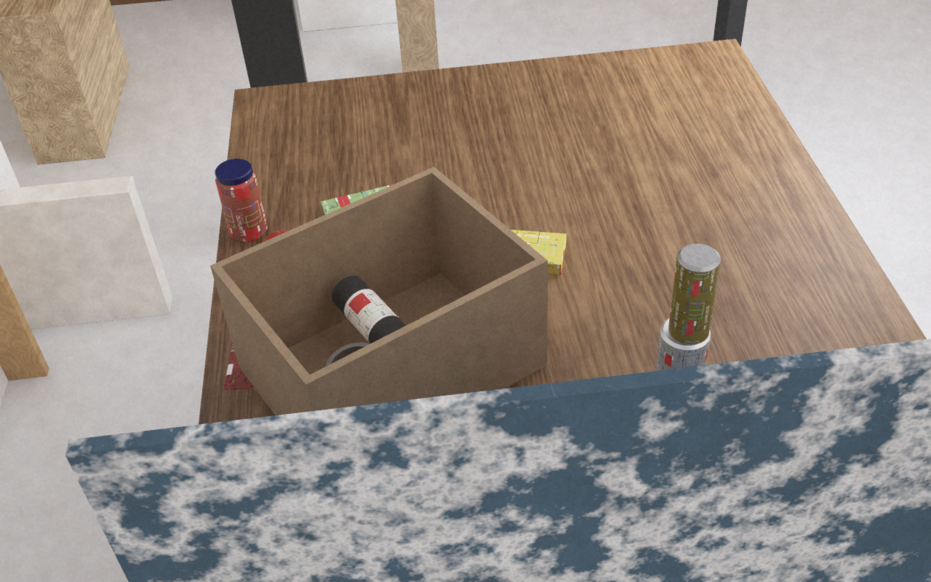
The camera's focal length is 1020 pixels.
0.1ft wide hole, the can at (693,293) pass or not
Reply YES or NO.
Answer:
NO
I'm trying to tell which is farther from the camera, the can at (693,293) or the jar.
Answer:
Farther: the jar
